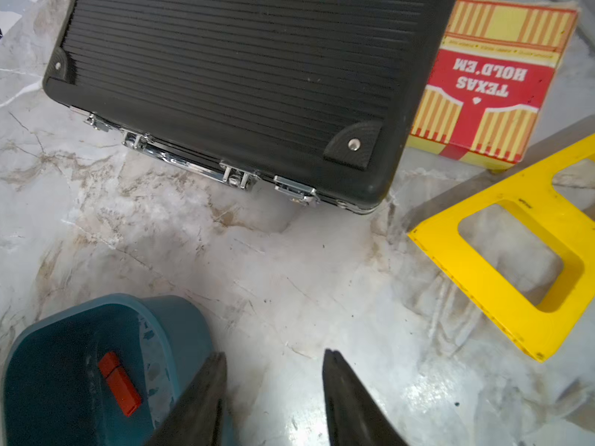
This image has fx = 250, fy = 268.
Prompt: How far off is the surface at [106, 81] from whoever took this picture in centimeters?
Response: It's about 18.0 cm away.

Prompt: If I'm looking through this camera, how far away is the surface at [63, 258] in centimeters?
Response: That's 25.4 cm.

Prompt: From this vantage point, how far off is the surface at [515, 73] in centimeters?
Response: Approximately 16.5 cm.

Prompt: Estimate the distance that separates the surface at [139, 377] and the surface at [156, 403]. (in centimeters)
Response: 2.6 cm or so.

Prompt: what depth is the surface at [176, 197] at
(in centimeters)
Response: 23.0 cm from the camera.

Prompt: In this picture, how far from the camera is the surface at [139, 377] in centimeters?
Response: The camera is 21.8 cm from the surface at [139, 377].

Prompt: How far into the scene is the surface at [156, 403], counting from the camera in centimeters?
Response: 21.3 cm.

Prompt: From this vantage point, how far off is the surface at [292, 240] in centimeters?
Response: About 20.4 cm from the camera.

